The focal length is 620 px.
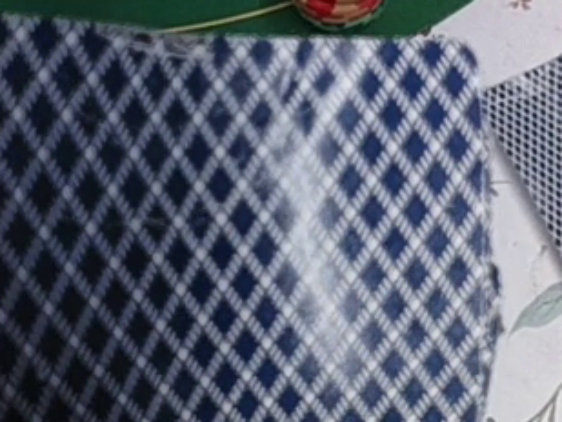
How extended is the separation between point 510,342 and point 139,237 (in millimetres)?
189

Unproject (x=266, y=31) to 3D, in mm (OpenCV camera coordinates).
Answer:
(-6, -74, 250)

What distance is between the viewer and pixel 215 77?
5.1cm

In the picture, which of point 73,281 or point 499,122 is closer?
point 73,281

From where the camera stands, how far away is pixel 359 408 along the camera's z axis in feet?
0.186

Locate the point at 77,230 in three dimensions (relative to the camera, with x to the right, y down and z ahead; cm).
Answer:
(-1.6, 0.2, 4.7)

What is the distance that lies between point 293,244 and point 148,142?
0.049 ft

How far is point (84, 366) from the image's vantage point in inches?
1.90

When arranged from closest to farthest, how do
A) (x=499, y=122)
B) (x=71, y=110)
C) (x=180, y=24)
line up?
(x=71, y=110), (x=499, y=122), (x=180, y=24)

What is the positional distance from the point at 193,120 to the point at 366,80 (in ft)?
0.052

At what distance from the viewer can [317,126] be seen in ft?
0.174

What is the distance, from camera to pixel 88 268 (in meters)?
0.048

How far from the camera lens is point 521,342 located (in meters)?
0.207

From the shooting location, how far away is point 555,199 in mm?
215

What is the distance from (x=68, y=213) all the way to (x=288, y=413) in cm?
2.6

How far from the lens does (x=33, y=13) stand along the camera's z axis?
271 mm

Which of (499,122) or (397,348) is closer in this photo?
(397,348)

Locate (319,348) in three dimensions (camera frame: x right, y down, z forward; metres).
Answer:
(0.003, 0.012, 0.055)

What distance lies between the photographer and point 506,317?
0.688 ft

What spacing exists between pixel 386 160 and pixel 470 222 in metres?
0.011

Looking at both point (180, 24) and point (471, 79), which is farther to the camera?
point (180, 24)

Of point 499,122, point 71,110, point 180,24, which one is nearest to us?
point 71,110
